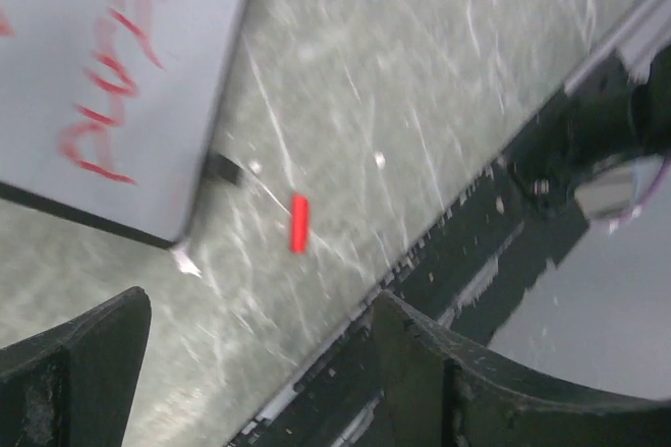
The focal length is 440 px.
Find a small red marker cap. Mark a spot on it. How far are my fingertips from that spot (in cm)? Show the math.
Where the fingertips would meet: at (260, 294), depth ≈ 14.9 cm
Small red marker cap: at (299, 202), depth ≈ 32.7 cm
Forward = object depth - fingertip depth = 32.7 - 14.9 = 17.8 cm
Right of the fingertips ≈ 2.2 cm
Down from the fingertips ≈ -4.8 cm
Distance = sqrt(forward^2 + right^2 + down^2) = sqrt(17.8^2 + 2.2^2 + (-4.8)^2) = 18.6 cm
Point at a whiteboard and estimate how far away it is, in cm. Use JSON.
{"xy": [47, 93], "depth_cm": 16.4}
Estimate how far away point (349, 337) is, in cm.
34.4
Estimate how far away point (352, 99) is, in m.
0.354
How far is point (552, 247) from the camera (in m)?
0.417
